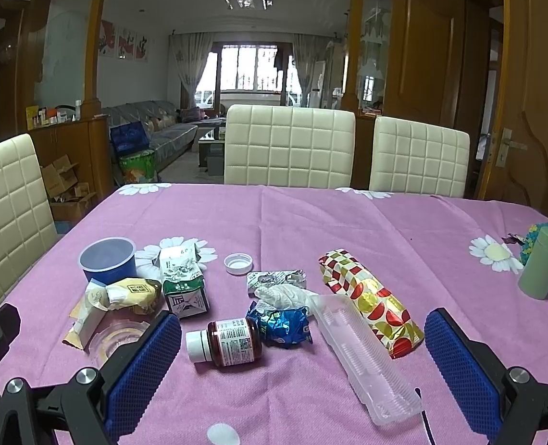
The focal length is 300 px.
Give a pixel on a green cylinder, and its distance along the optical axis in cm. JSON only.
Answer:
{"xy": [544, 268], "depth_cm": 32.5}

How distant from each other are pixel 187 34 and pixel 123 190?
19.145 feet

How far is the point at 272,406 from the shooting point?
8.86 inches

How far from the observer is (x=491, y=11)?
4.892 feet

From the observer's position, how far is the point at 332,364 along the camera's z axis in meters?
0.27

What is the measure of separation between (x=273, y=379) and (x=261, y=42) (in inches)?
237.16

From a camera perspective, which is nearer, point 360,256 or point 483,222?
point 360,256

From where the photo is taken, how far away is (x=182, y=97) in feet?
18.06

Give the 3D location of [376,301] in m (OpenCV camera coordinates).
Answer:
(0.116, 0.090, 0.318)

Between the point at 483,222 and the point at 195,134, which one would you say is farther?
the point at 195,134

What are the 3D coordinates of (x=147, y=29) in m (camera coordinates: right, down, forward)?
(-2.258, -3.313, 3.972)

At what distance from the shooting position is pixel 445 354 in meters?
0.08

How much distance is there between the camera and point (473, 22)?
1512 mm

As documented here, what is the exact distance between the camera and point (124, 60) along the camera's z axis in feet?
11.84

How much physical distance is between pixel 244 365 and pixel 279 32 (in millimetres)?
6044

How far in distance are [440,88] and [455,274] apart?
6.424 feet

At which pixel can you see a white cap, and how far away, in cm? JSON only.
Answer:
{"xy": [239, 264], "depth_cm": 42.9}

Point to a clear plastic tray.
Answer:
(366, 364)

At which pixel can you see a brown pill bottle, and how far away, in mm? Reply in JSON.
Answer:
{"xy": [229, 341], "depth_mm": 250}

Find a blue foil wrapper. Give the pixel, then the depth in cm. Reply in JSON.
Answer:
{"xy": [287, 327], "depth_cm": 28.0}

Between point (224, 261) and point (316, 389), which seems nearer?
point (316, 389)

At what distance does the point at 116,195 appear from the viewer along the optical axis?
0.69 metres
